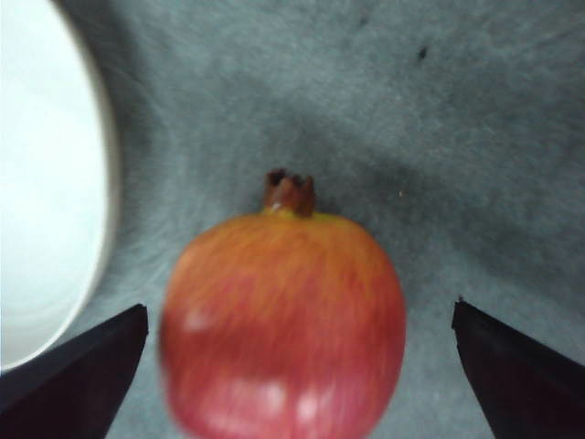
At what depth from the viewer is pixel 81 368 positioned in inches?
3.41

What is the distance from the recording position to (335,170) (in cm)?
15.8

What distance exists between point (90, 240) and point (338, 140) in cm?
12.3

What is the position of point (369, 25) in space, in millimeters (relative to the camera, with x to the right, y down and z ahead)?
(24, -68, 145)

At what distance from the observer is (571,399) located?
0.233 ft

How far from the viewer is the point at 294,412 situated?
0.095 meters

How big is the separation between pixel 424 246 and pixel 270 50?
9.4cm

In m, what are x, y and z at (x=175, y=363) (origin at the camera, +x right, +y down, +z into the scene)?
(-0.031, 0.036, 0.102)

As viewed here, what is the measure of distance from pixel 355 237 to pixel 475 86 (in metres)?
0.067

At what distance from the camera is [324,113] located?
15.5 cm

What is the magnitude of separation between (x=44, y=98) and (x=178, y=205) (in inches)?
3.16

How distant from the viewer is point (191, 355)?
99mm

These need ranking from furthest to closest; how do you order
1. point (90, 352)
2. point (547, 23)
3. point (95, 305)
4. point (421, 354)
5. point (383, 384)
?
point (95, 305), point (421, 354), point (547, 23), point (383, 384), point (90, 352)

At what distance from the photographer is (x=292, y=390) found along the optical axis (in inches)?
3.73

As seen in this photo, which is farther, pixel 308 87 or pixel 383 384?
pixel 308 87

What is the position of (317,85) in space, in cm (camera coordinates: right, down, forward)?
(0.6, -4.9, 15.4)

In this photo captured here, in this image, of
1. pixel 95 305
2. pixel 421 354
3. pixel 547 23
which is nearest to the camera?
pixel 547 23

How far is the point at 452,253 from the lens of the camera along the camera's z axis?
0.494ft

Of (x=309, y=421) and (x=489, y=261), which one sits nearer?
(x=309, y=421)

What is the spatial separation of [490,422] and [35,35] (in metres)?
0.223

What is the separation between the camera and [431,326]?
0.519ft

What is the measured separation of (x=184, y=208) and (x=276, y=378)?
10.6 centimetres

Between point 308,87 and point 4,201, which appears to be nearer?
point 308,87
